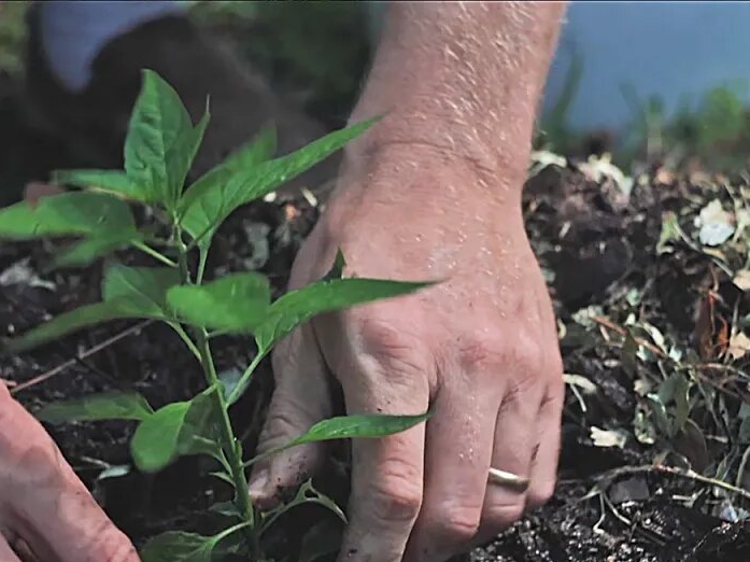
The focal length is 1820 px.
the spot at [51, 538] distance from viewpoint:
593 mm
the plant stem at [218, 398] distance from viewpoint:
598 mm
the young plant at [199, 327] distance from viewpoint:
584 mm
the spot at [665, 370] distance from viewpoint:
753 mm
